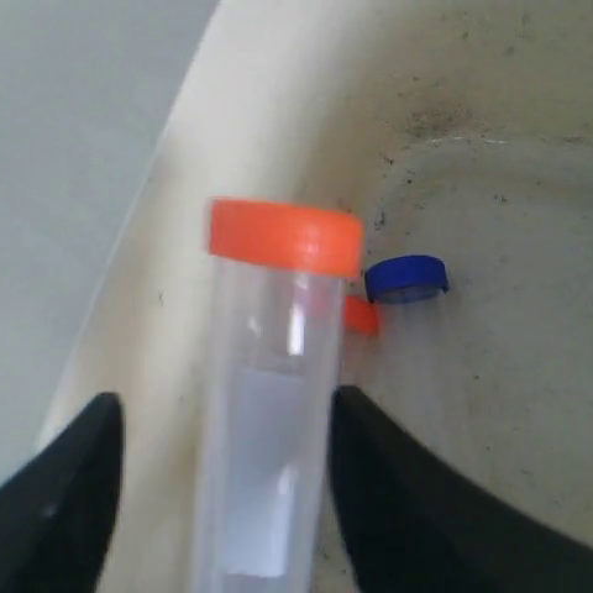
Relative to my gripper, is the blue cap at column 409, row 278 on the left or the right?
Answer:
Right
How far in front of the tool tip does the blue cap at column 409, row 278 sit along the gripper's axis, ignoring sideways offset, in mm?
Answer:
150 millimetres
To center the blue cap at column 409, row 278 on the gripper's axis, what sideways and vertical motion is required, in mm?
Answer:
Right: 84 millimetres, then down: 24 millimetres
